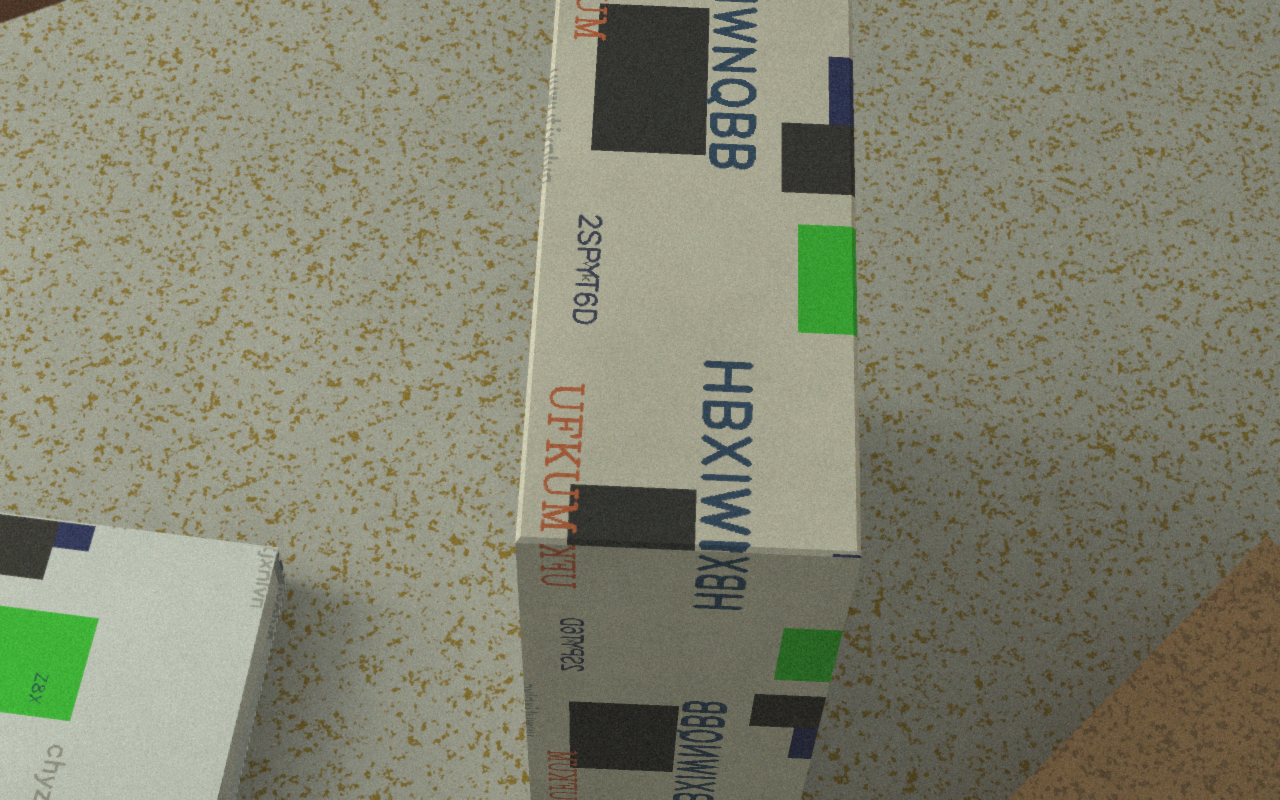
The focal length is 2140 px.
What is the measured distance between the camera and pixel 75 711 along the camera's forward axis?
0.62m

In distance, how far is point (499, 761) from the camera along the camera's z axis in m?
0.64

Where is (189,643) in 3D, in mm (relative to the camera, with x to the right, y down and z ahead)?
(-132, 71, 628)

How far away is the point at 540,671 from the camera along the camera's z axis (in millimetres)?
390

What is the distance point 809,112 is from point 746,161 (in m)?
0.02

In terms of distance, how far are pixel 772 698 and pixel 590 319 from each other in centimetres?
8.2

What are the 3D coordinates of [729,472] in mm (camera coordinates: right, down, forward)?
(15, 12, 352)

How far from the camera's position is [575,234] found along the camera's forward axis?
0.38 metres

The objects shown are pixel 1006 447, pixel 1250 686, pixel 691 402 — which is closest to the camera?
pixel 691 402

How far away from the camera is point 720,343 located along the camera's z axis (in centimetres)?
36.5

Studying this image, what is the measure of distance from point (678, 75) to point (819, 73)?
2.6 cm

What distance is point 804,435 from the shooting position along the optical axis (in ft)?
1.17

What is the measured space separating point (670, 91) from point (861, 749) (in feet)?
0.99

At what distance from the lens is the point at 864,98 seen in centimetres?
76.8

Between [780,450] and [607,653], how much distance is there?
0.178ft

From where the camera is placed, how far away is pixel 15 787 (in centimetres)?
60.5

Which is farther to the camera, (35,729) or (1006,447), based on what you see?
(1006,447)

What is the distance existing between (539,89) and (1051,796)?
325 millimetres

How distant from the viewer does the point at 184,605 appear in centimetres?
63.4

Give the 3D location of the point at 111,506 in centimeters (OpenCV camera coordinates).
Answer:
(-16.7, 3.4, 67.7)

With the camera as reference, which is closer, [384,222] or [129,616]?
[129,616]

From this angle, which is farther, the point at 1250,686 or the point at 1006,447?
the point at 1006,447

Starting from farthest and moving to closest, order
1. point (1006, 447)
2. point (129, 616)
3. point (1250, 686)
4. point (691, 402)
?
1. point (1006, 447)
2. point (129, 616)
3. point (1250, 686)
4. point (691, 402)
